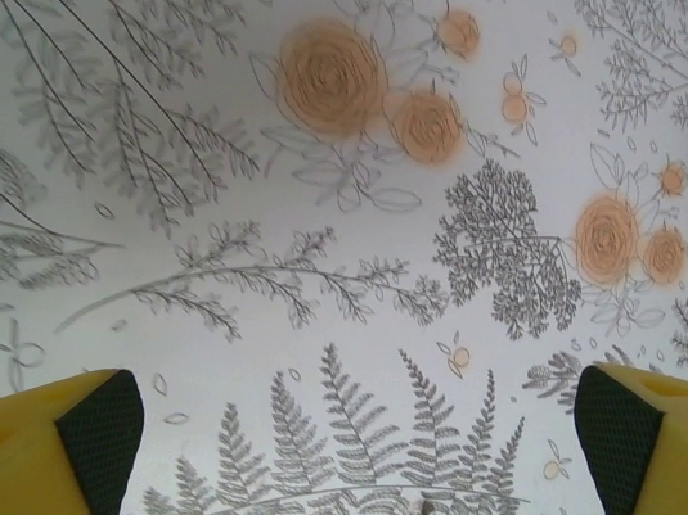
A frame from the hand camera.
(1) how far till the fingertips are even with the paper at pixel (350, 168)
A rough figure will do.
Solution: It's 9 cm.
